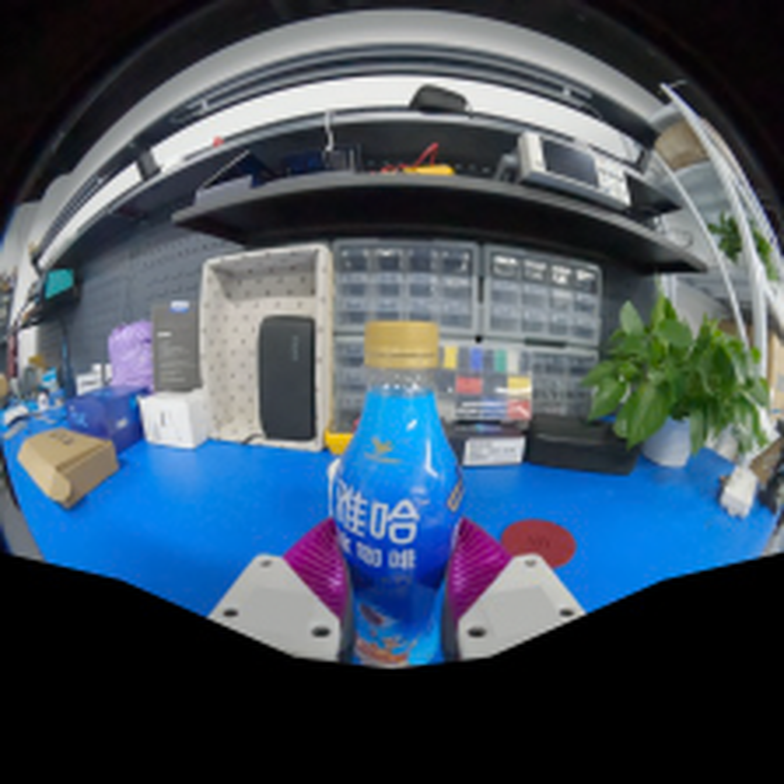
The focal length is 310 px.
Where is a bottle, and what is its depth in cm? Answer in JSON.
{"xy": [397, 484], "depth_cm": 9.8}
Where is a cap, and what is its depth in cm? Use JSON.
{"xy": [386, 344], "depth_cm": 11.0}
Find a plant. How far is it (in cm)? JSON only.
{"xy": [642, 397], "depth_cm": 34.6}
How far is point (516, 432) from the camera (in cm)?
48.4
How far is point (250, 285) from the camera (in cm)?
54.0
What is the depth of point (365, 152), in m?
0.579
